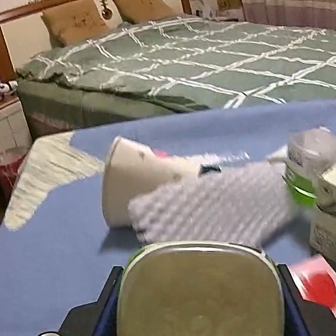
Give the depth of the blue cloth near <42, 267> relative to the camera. 30.2 centimetres
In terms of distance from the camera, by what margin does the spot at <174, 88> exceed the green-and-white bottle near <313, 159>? 98.6 centimetres
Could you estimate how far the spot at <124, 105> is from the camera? 133.5 centimetres
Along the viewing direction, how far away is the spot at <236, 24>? 265.0 centimetres
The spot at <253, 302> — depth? 8.9 centimetres
